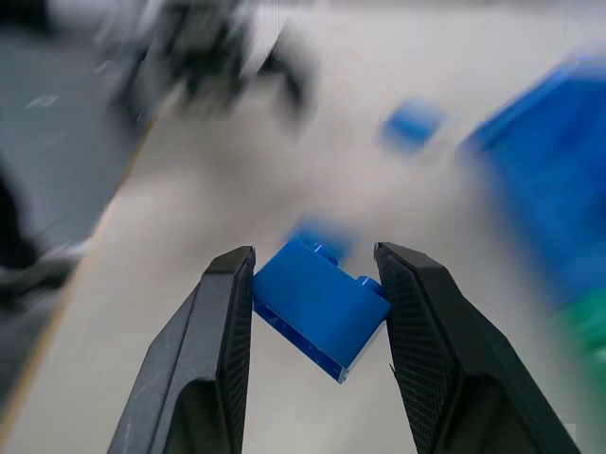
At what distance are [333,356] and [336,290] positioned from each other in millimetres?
16

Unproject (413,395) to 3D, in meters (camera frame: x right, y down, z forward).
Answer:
(0.023, 0.034, 0.075)

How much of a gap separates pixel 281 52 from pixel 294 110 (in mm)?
36

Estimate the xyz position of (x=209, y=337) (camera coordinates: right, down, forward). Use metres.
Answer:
(-0.015, 0.019, 0.064)

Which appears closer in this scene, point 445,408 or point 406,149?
point 445,408

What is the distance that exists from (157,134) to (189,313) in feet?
0.796

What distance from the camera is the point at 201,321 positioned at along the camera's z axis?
67mm

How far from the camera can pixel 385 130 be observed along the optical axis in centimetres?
29.1

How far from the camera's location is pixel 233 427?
0.065 metres

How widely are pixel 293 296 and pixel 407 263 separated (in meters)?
0.028

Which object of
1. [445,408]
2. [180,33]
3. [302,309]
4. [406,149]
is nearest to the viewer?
[445,408]

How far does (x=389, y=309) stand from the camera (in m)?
0.088

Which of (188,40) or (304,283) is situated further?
(188,40)

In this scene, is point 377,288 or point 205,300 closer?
point 205,300

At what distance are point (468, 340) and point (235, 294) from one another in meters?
0.044

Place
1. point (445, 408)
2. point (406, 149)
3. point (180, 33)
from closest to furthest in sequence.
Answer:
1. point (445, 408)
2. point (180, 33)
3. point (406, 149)

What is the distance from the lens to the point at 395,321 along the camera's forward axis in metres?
0.087

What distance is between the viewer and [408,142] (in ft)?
0.915

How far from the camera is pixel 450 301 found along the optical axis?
6.9 centimetres

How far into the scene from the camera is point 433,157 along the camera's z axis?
10.66 inches

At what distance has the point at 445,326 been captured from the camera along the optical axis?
64 mm

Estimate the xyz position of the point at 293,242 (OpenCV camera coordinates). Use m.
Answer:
(-0.002, 0.004, 0.099)
